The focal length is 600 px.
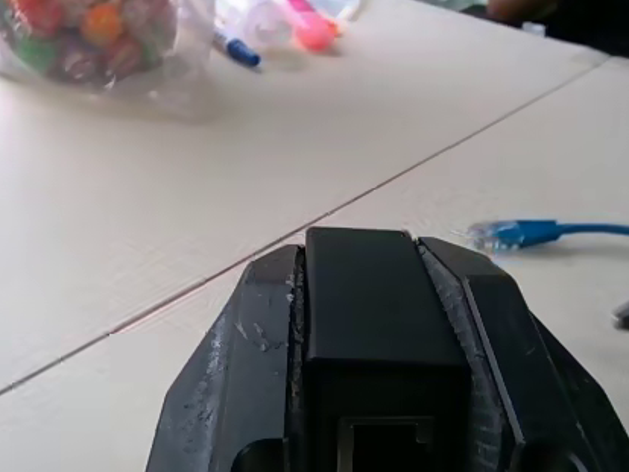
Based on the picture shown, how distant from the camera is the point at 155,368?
0.603 feet

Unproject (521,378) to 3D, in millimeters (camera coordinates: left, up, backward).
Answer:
(-21, -15, -62)

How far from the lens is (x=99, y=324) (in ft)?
0.645

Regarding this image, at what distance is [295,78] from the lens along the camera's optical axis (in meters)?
0.417

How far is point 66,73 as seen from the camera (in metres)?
0.326

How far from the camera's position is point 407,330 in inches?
2.72

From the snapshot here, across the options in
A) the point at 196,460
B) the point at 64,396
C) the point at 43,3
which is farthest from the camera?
the point at 43,3

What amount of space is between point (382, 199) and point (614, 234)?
0.110 meters

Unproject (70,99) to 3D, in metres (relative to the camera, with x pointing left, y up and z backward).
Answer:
(0.140, 0.078, -0.337)

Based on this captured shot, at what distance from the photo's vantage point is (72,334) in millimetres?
191

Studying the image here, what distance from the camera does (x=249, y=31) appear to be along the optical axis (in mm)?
432

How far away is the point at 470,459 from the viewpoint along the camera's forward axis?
0.066m

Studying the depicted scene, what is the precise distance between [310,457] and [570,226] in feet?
0.785

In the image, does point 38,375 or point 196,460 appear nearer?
point 196,460

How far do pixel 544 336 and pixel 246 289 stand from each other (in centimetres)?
3.6

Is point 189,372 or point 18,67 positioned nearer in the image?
point 189,372

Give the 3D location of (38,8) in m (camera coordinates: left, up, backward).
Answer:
(0.144, 0.119, -0.304)

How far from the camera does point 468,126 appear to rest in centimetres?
38.2

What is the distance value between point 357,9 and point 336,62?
16.0cm

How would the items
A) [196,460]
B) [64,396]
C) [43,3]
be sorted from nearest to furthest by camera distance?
[196,460] < [64,396] < [43,3]

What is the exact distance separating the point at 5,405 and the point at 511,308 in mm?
148

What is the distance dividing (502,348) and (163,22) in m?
0.335

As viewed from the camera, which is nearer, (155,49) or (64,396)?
(64,396)
